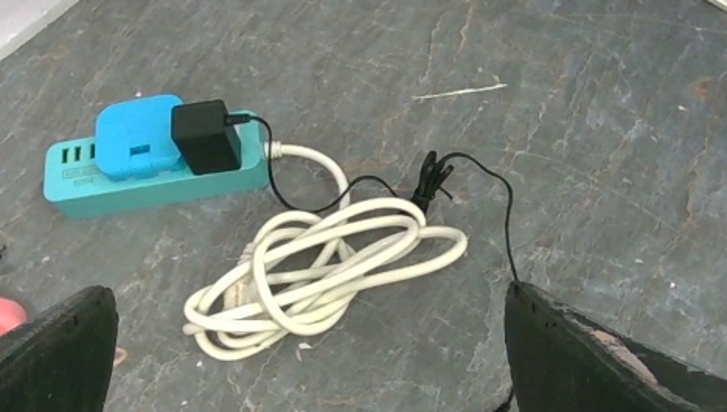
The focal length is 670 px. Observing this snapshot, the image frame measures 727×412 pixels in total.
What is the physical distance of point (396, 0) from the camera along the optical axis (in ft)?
1.802

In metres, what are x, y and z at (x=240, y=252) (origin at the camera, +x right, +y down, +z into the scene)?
(-0.087, 0.033, 0.464)

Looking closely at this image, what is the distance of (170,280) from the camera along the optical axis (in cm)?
45.8

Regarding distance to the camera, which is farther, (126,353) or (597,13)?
(597,13)

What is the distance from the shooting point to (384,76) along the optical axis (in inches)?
20.39

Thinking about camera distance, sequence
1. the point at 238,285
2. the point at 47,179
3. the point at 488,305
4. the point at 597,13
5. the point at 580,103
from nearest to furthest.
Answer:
the point at 238,285
the point at 488,305
the point at 47,179
the point at 580,103
the point at 597,13

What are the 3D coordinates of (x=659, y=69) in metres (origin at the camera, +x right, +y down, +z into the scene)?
(0.214, -0.099, 0.504)

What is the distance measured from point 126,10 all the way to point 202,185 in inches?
8.04

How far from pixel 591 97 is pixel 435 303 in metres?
0.193

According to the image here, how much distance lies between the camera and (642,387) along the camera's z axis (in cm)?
9.2

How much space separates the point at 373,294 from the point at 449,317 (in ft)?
0.168

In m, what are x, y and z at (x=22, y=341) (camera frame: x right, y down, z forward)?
(-0.055, 0.022, 0.104)

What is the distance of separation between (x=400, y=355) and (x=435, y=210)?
4.07 inches

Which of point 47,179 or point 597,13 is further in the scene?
point 597,13

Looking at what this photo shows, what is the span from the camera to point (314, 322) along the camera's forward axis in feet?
1.344

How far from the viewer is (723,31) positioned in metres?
0.514

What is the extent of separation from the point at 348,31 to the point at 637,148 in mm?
233

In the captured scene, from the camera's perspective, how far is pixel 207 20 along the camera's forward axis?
556 millimetres

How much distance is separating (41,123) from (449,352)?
1.196ft

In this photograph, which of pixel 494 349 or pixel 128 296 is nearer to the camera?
pixel 494 349

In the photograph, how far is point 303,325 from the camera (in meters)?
0.399

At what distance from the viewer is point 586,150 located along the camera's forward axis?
47.9cm

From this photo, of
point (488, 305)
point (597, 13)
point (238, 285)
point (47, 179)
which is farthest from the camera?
point (597, 13)
